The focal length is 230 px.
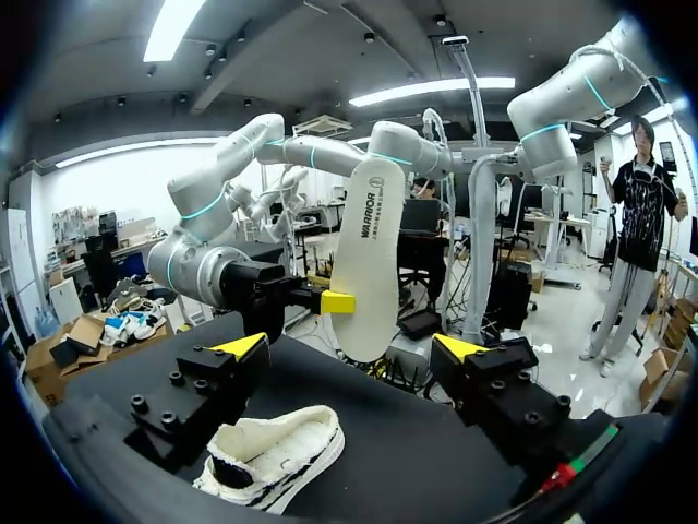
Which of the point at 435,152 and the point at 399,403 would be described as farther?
the point at 435,152

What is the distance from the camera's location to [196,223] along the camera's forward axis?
0.336 m

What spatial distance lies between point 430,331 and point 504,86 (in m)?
3.259

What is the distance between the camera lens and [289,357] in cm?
43.3

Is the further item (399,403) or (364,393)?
(364,393)

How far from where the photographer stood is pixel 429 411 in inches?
11.07

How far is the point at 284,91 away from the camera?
3.637m

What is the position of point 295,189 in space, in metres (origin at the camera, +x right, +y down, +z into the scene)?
(-0.419, -0.498, 1.636)

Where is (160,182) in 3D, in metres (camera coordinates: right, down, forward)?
(-3.637, -1.400, 3.116)

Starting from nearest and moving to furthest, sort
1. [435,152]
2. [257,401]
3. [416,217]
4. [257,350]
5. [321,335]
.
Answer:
1. [257,350]
2. [257,401]
3. [435,152]
4. [416,217]
5. [321,335]

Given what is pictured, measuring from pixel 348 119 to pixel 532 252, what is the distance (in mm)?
5046

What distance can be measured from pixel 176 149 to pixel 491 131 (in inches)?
259.61

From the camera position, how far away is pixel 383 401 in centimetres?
31.5

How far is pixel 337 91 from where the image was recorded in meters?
3.912

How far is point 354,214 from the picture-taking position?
26.5cm

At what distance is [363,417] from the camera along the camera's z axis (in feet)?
0.932

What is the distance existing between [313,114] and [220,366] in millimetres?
5939

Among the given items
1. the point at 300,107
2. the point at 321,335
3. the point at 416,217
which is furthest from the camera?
the point at 300,107

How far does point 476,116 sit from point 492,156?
0.750ft

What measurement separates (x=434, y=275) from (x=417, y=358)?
95.9 centimetres

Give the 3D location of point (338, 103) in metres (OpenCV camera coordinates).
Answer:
(-0.290, -3.513, 4.457)

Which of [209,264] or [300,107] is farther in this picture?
[300,107]

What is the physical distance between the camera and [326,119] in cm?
426.9
